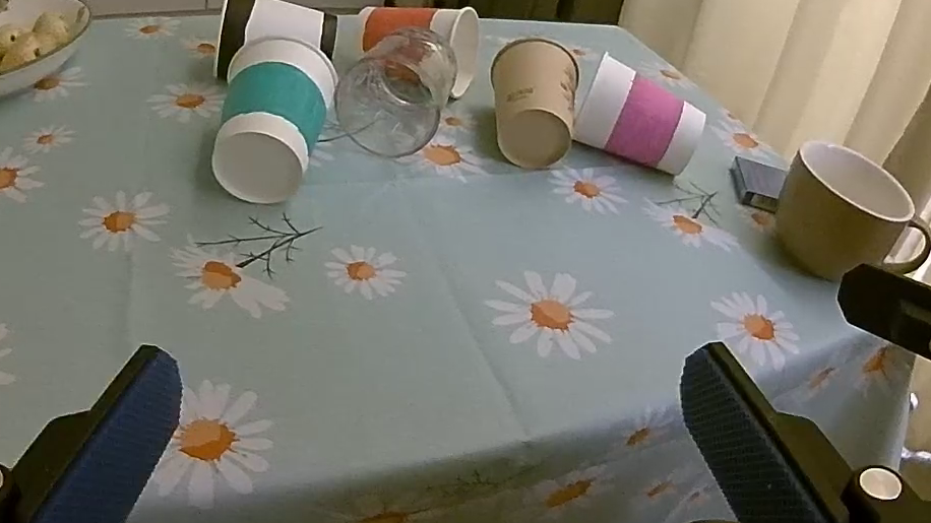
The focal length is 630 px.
Prompt: Which is closer: the tan mug located at 845,225, the pink-banded cup located at 638,126?
Response: tan mug

Prompt: How broad is the plain tan paper cup located at 534,116 in metres?
Response: 0.056

Prompt: Can you measure the teal-banded cup located at 266,129 to the orange-banded cup located at 461,37 in metres?
Response: 0.213

Prompt: Work out whether the orange-banded cup located at 461,37 or the plain tan paper cup located at 534,116 is the more distant one.
Response: orange-banded cup

